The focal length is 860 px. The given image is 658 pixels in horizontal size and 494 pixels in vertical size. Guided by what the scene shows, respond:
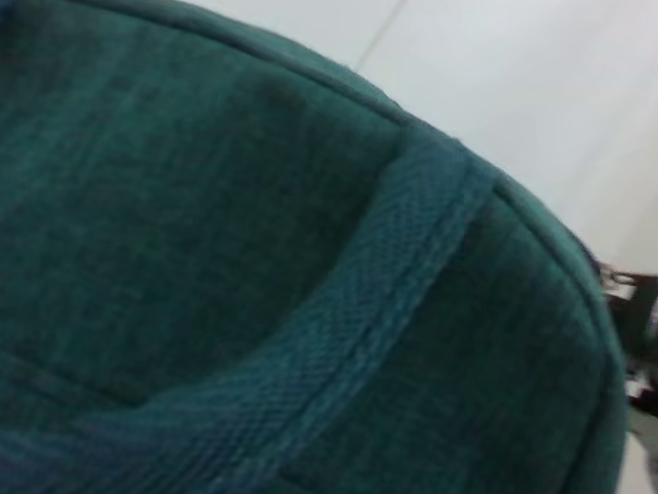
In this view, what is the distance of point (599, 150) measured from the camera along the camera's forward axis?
1.182 meters

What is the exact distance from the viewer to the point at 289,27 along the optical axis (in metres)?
0.586

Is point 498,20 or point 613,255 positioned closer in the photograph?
point 498,20

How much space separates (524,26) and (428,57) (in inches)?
5.80

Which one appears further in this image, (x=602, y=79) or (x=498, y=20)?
(x=602, y=79)

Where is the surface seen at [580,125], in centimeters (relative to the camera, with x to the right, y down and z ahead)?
(30.4, -14.7, 107.8)

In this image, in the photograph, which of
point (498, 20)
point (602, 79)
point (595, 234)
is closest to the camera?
point (498, 20)

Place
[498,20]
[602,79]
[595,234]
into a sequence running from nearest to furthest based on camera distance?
1. [498,20]
2. [602,79]
3. [595,234]

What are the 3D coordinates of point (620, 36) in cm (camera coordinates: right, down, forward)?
(33.0, -24.0, 101.8)

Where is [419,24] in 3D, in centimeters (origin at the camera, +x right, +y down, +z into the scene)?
(7.1, -17.6, 69.7)

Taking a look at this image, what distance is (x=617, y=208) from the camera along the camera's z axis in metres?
1.423

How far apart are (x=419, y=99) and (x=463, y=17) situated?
0.075 metres

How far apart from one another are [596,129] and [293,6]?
0.663 meters

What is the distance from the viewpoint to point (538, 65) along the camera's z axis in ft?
2.941

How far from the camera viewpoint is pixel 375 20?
0.653m

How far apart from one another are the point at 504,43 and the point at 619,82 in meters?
0.338

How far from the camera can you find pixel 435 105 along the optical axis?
785 millimetres

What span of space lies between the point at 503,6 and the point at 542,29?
9.6 centimetres

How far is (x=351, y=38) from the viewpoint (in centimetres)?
64.4

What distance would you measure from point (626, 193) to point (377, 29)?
0.868 meters

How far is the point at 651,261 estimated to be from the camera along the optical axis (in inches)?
63.54

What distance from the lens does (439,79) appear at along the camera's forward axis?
766mm
